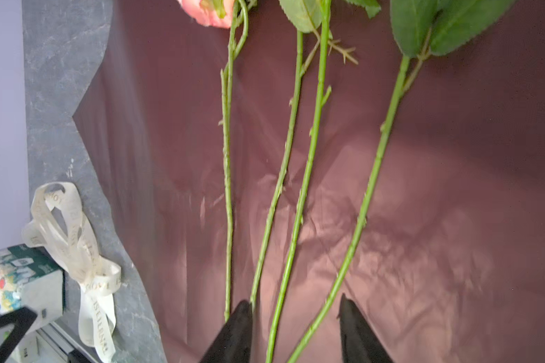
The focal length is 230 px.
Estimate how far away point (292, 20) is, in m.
0.18
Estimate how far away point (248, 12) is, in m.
0.21
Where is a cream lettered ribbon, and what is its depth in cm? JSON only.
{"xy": [72, 250], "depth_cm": 36.0}
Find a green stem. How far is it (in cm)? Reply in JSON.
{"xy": [300, 209], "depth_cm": 20.8}
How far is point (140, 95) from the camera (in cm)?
29.0
